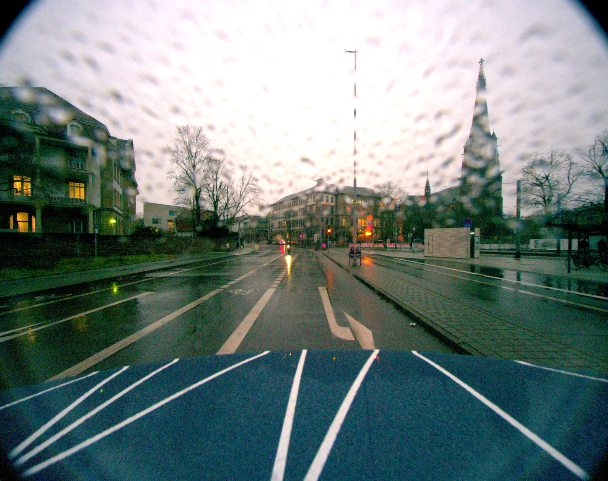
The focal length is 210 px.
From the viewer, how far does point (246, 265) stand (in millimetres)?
15771

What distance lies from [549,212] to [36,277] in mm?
71358

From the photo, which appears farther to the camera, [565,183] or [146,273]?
[565,183]

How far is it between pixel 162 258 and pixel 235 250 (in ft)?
62.0

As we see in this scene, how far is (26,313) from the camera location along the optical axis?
5.55 meters

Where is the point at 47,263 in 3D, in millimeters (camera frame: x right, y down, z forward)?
(-15992, 1290, 13228)

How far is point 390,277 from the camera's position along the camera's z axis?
8.69 meters

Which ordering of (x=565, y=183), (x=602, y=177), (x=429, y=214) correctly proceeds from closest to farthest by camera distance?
(x=602, y=177)
(x=565, y=183)
(x=429, y=214)

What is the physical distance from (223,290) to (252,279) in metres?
2.29

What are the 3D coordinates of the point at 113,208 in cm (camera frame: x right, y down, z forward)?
(-2860, -515, 3188)

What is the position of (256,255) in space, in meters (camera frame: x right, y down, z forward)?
(-6.00, 1.58, 26.33)

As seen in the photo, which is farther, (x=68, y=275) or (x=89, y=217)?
(x=89, y=217)

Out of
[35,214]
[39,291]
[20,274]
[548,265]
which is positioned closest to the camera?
[39,291]

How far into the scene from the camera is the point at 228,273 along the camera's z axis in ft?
39.5

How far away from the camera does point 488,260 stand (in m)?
18.4

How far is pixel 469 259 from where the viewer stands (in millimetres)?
18239

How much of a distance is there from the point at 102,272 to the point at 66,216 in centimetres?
2766

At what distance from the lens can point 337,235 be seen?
246 ft

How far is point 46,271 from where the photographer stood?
11.2 meters

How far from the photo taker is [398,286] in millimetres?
7086

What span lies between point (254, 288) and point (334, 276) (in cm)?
393

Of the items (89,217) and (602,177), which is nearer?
(89,217)

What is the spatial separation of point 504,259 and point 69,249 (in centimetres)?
4005
